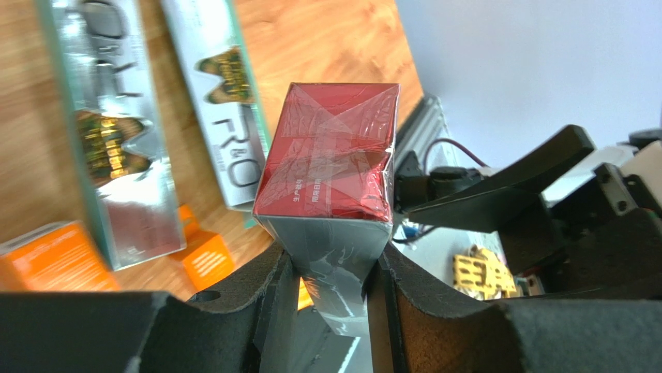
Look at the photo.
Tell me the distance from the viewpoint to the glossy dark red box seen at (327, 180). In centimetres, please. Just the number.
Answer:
8.9
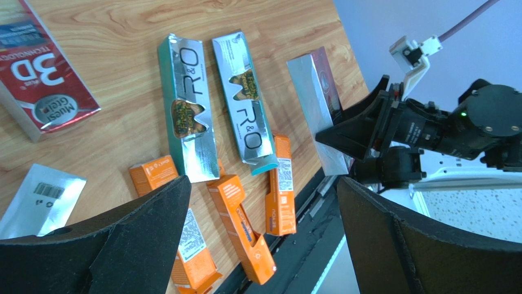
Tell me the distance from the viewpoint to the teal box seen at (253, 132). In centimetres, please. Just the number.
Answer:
39.2
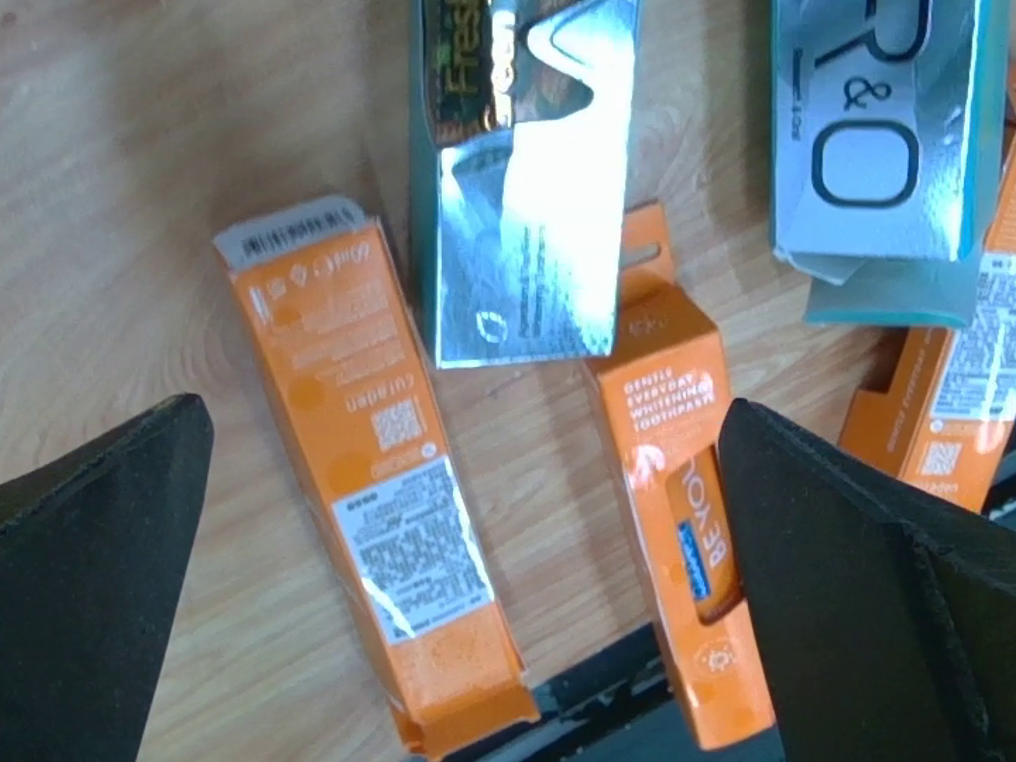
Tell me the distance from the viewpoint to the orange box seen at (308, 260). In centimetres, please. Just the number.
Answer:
21.5
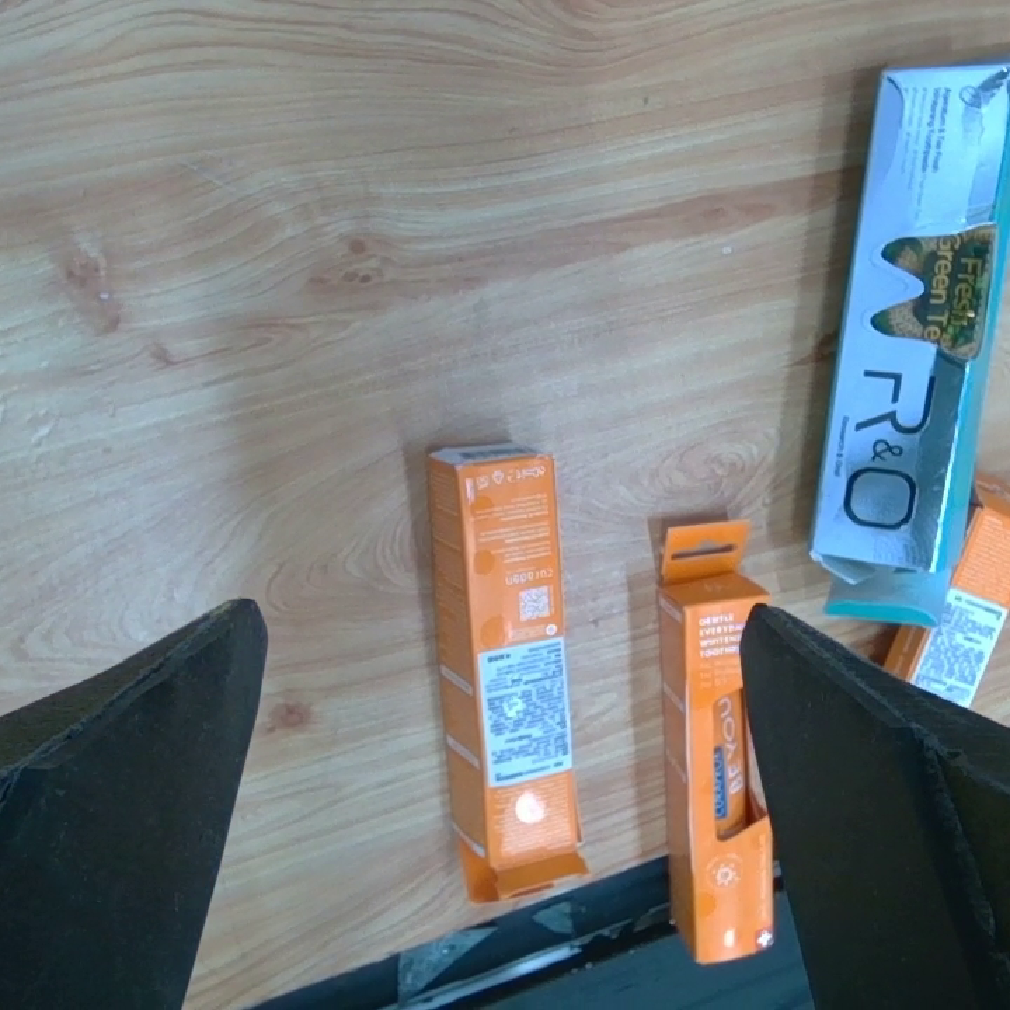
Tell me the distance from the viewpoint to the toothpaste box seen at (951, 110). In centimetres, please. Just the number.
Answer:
32.9
